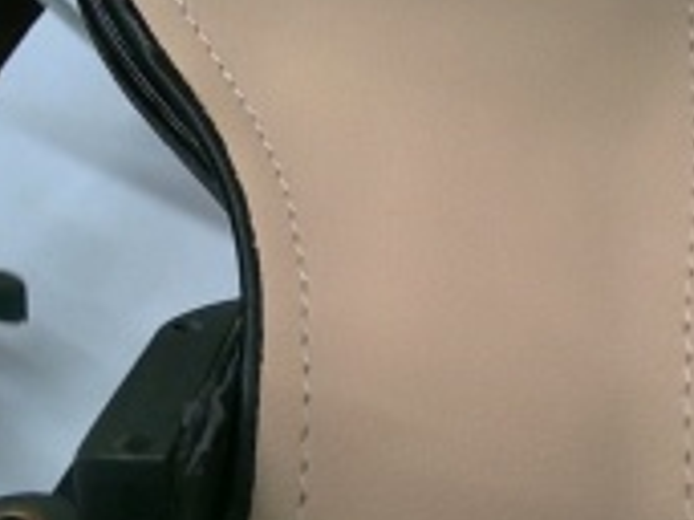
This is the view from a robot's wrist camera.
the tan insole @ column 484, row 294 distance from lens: 7 cm
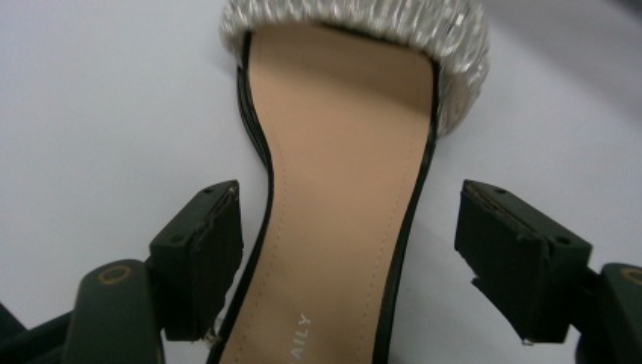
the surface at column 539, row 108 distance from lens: 15 cm
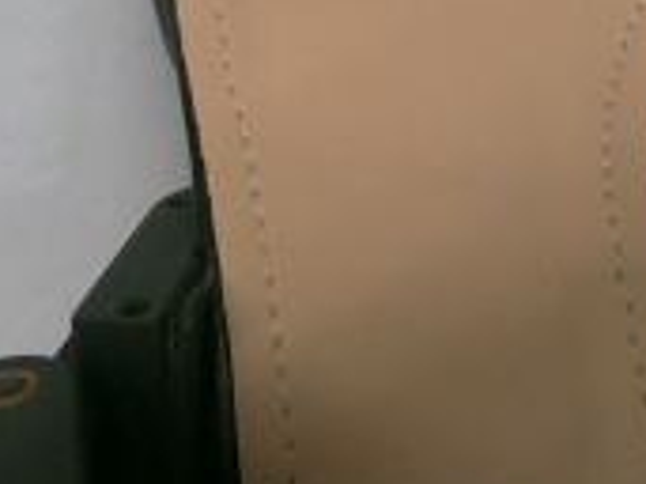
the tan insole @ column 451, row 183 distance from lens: 7 cm
